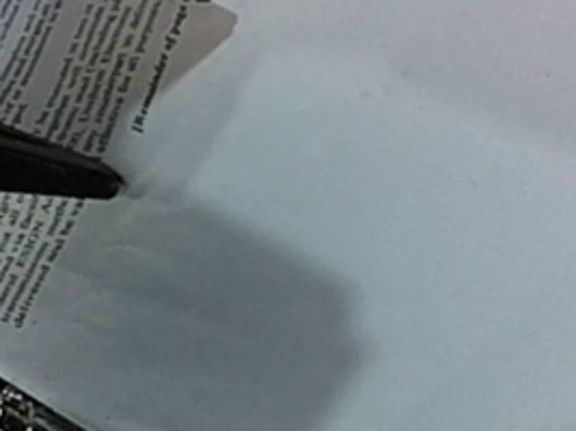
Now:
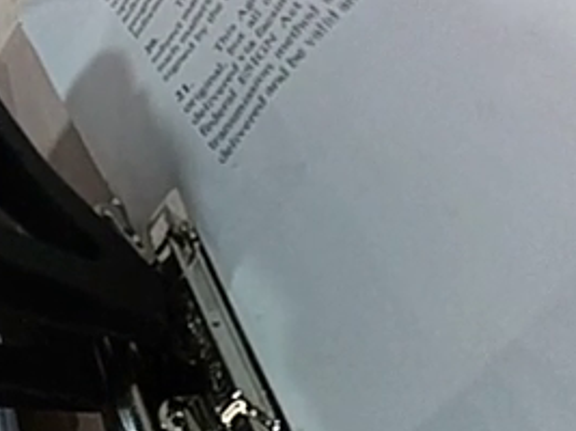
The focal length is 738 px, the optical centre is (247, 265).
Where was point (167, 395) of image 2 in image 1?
moved
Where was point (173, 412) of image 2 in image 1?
moved
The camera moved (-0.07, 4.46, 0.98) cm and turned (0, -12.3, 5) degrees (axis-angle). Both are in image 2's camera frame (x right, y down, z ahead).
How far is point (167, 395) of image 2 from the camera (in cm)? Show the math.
In image 1: it moved, so can't triangulate
Estimated depth ≈ 11.9 cm
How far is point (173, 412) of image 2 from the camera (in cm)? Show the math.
In image 1: it moved, so can't triangulate
Estimated depth ≈ 11.7 cm
